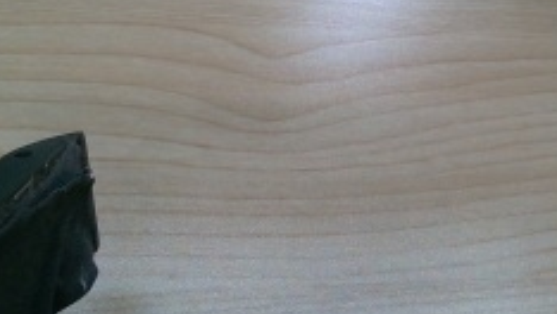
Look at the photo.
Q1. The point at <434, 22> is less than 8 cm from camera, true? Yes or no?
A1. no

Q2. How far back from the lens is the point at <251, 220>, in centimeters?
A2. 12.0

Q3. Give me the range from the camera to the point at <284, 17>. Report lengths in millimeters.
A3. 163

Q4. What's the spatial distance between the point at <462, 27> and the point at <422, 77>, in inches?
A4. 1.3

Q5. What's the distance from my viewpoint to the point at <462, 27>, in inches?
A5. 6.8

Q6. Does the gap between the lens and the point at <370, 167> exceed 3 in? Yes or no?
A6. yes

